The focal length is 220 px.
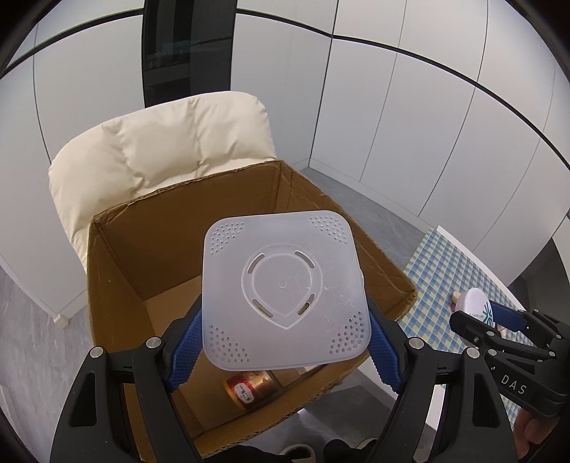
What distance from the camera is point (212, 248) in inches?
4.28

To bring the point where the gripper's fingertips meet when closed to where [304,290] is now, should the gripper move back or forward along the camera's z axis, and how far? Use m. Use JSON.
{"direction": "back", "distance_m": 0.030}

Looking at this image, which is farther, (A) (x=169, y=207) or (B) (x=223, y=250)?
(A) (x=169, y=207)

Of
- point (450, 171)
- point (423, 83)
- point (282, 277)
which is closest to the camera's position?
point (282, 277)

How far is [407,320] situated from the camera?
35.3 cm

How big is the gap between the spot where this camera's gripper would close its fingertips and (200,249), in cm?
26.7

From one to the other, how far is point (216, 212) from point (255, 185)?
2.89 inches

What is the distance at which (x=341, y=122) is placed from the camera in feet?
4.129

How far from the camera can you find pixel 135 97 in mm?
471

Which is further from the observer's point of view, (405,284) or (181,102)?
(181,102)

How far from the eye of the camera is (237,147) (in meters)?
0.446

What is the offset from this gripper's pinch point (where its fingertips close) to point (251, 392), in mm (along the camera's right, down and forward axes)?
(-43, 166, 108)

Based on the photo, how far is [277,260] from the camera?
0.348 feet

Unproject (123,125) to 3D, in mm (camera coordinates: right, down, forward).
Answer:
(-317, -229, 299)

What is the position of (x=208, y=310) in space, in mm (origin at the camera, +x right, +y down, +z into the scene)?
(-36, 33, 97)

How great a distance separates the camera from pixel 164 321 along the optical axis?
335 mm

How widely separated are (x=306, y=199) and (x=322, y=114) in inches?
51.19

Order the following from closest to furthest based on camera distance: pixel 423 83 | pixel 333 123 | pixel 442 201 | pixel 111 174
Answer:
pixel 111 174
pixel 423 83
pixel 442 201
pixel 333 123

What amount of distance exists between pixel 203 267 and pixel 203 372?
0.287 m

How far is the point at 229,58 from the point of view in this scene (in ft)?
2.062

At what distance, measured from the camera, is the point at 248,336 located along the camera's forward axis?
0.093m

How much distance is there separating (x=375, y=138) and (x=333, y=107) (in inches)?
13.54

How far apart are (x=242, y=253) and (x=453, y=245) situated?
680 mm

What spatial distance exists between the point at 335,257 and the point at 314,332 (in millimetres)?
39

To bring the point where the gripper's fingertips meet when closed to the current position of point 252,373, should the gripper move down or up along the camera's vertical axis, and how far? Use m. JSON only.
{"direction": "down", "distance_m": 0.147}

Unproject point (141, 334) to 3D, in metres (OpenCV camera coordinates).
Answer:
(-0.207, 0.136, 0.249)
